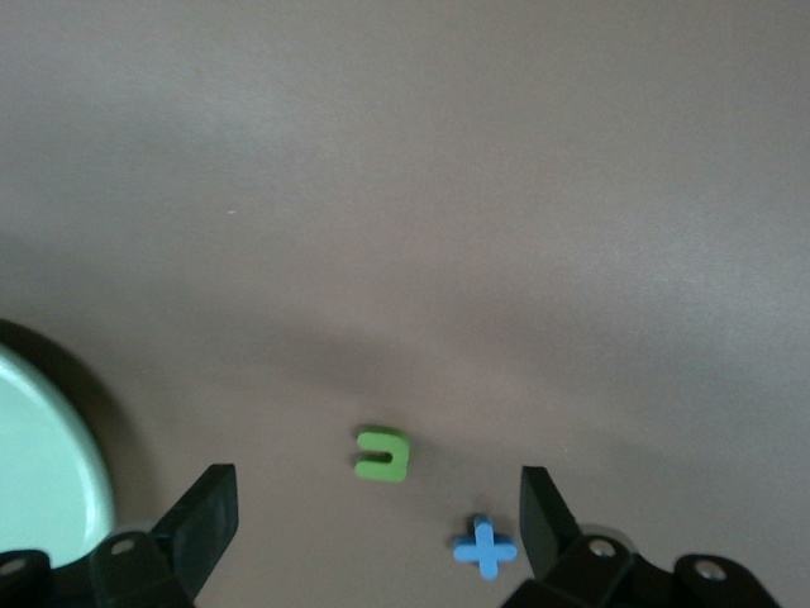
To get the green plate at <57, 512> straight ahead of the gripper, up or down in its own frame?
Down
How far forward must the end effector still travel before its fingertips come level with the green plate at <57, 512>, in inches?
Approximately 3.0 in
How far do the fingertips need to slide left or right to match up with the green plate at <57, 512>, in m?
Left by 0.166 m
